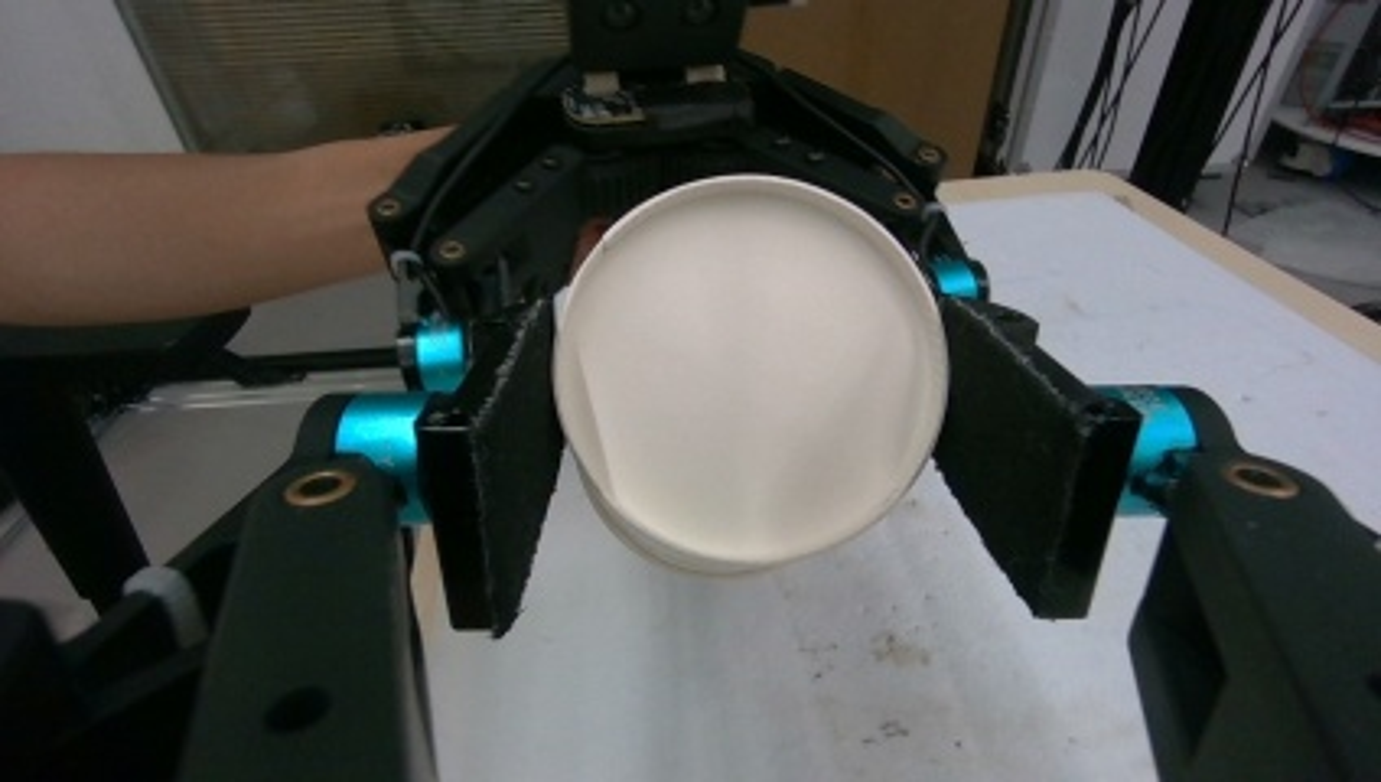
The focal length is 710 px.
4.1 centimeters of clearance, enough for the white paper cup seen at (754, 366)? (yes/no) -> No.
